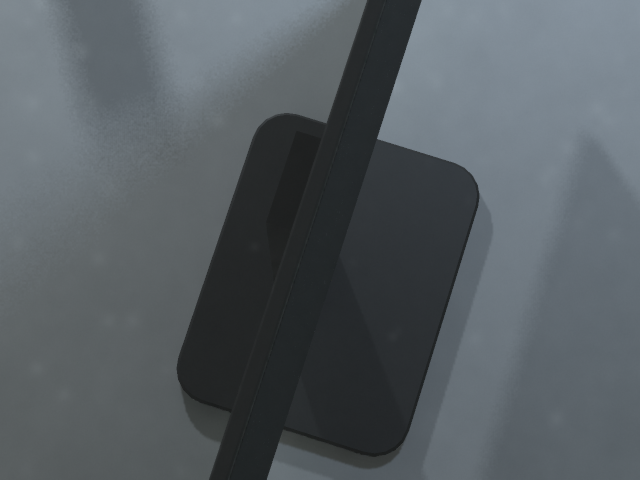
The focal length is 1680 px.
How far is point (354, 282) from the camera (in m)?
1.196
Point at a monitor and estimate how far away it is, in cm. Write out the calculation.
Position in the image: (369, 281)
Endpoints: (227, 212), (453, 282)
Apparent size = √((453 - 227)² + (282 - 212)²) = 237 px
True size ≈ 16.9 cm
Distance = focal length · true size / apparent size = 1680 · 16.9 / 237 = 119.8 cm
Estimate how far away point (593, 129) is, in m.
1.229
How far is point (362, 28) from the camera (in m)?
0.793
